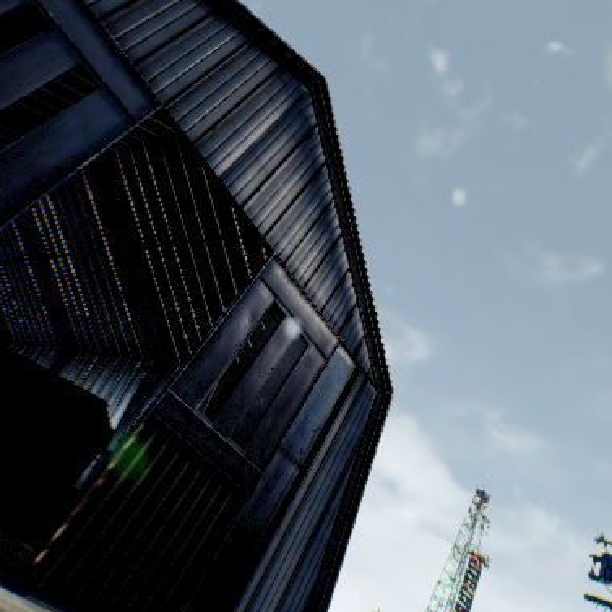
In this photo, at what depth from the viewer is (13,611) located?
10.8 meters

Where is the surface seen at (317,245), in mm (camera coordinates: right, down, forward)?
(487, -2293, 19446)

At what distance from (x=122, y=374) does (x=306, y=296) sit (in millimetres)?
22425

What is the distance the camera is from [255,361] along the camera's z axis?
56.9 feet

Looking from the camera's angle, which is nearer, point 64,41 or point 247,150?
point 64,41

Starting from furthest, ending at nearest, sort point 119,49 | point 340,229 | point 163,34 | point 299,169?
point 340,229 > point 299,169 > point 163,34 > point 119,49

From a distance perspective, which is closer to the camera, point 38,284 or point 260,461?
point 260,461

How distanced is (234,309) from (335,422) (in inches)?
258

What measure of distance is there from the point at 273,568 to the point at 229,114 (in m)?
14.8

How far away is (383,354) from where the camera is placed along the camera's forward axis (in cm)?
2185

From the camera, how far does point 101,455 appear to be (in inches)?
1286

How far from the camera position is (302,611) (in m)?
19.3

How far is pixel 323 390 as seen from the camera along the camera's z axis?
65.0 feet

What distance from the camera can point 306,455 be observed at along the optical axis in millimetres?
19240

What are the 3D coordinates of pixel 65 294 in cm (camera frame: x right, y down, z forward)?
(-1729, -111, 4162)

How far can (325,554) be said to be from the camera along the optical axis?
1997cm

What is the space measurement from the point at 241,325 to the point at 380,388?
800 centimetres

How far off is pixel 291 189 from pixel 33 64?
832cm

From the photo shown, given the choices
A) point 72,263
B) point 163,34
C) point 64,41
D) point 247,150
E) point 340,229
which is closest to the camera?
point 64,41

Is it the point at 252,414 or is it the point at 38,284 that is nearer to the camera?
the point at 252,414

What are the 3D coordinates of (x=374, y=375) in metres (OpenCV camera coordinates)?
(2.92, 2.84, 21.83)

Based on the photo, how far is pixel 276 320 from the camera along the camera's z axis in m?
18.1

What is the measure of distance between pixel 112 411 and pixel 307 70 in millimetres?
25472
